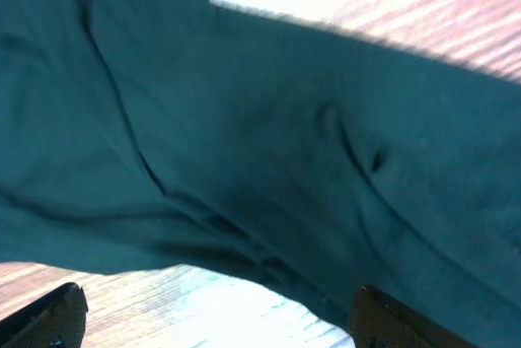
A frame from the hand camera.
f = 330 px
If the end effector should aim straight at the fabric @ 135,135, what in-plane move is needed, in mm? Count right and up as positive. (-51, 13)
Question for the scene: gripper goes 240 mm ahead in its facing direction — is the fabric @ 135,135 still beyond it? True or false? false
